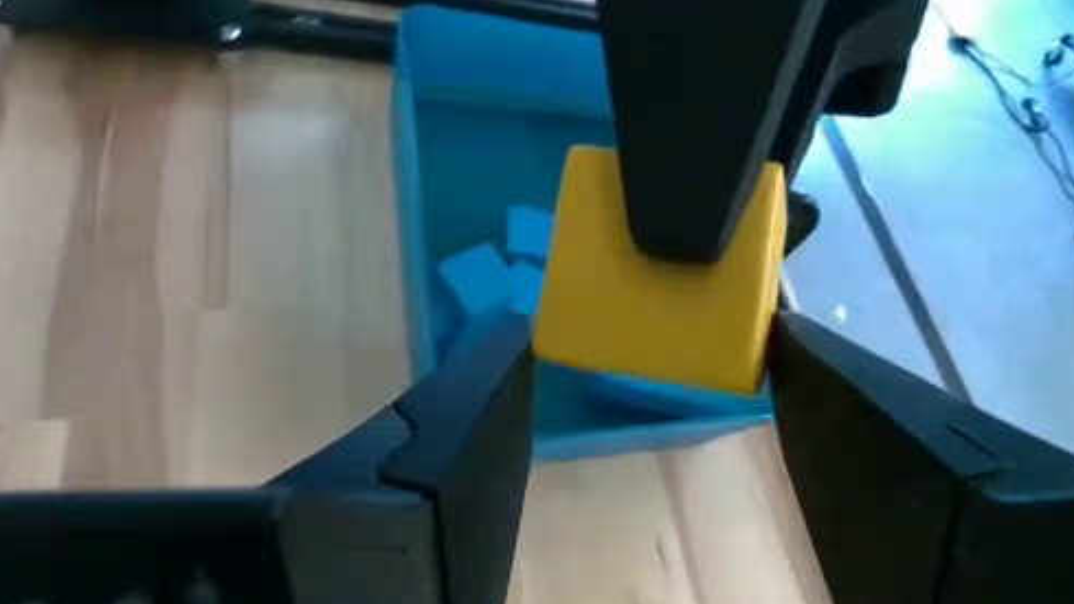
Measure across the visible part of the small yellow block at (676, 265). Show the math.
True span ≈ 3.1 cm
Edges: (551, 247), (779, 281)
Span in pixels = √((779 - 551)² + (281 - 247)²) = 231 px
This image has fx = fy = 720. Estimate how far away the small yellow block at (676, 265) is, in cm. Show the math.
Depth = focal length × true span / span in pixels = 720 × 3.1 / 231 = 9.7 cm
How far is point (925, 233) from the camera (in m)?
2.07
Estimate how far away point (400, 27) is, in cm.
40.5
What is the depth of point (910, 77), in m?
2.54
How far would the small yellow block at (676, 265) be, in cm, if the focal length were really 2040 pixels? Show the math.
Depth = focal length × true span / span in pixels = 2040 × 3.1 / 231 = 27.4 cm
